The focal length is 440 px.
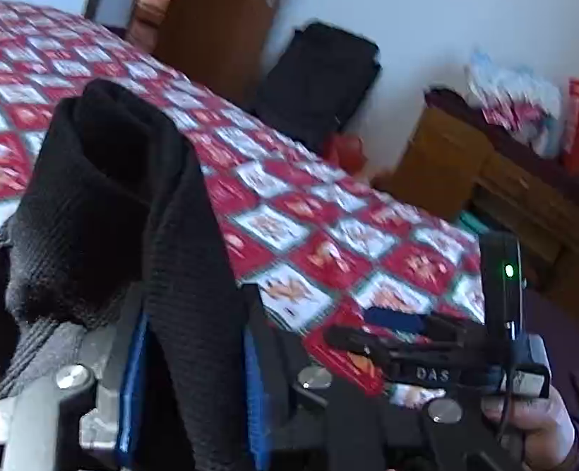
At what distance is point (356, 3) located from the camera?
2176 millimetres

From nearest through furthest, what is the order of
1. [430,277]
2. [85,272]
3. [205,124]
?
[85,272], [430,277], [205,124]

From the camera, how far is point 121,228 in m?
0.12

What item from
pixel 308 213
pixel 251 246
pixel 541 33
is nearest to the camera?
pixel 251 246

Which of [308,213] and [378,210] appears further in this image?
[378,210]

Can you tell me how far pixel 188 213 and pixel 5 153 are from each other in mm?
455

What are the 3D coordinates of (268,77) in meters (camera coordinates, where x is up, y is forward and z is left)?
(0.901, 2.377, 0.100)

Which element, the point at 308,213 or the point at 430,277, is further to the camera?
the point at 308,213

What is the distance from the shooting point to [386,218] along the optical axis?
0.67 meters

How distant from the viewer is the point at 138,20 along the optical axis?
3873 mm

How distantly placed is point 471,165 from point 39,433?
65.70 inches

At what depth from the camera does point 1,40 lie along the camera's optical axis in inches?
29.97

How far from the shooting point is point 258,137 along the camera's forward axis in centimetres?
83.7

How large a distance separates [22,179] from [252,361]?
43.1 centimetres

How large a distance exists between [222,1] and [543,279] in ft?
7.99

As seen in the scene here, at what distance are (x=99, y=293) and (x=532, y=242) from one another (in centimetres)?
169.3

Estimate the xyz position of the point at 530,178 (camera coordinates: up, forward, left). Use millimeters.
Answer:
(173, 1399, -893)

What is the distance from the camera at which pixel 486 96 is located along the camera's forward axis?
153.7cm

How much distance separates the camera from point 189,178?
0.367ft

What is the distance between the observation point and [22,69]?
2.172ft

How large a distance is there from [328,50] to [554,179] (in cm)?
144.7

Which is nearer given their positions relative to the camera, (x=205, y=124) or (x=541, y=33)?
(x=205, y=124)

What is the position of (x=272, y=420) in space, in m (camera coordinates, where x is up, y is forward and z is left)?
(-0.035, 0.078, 0.002)
